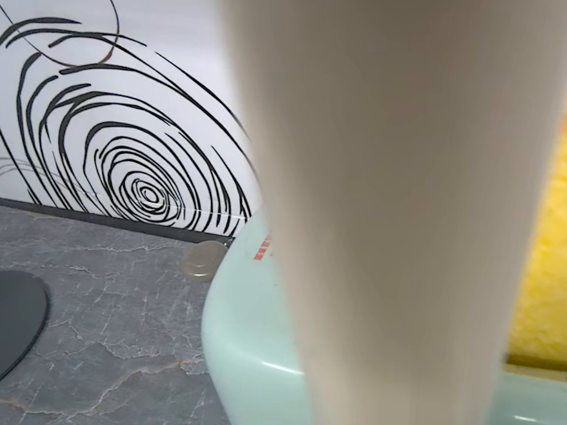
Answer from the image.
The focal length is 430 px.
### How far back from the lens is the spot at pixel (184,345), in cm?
39.3 centimetres

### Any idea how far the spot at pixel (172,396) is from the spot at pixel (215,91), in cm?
23.6 centimetres

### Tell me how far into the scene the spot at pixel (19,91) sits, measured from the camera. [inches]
20.1 inches

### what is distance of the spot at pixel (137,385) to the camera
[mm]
376 millimetres

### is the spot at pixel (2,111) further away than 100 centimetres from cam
nope

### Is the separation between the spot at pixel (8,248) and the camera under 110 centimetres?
yep

